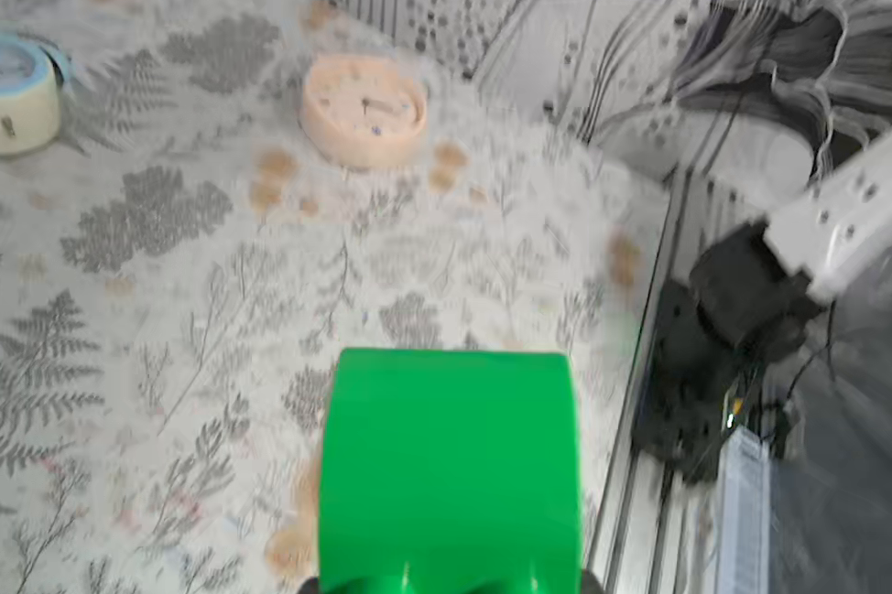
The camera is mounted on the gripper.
Input: Suppose the green brick located at (449, 500) and the round cream clock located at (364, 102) were shifted, keeping their distances from the camera, so it looked straight through both. Which would be in front, the round cream clock or the green brick located at (449, 500)?
Output: the green brick
Input: Does the round cream clock fail to be farther from the camera than the green brick located at (449, 500)?
Output: no
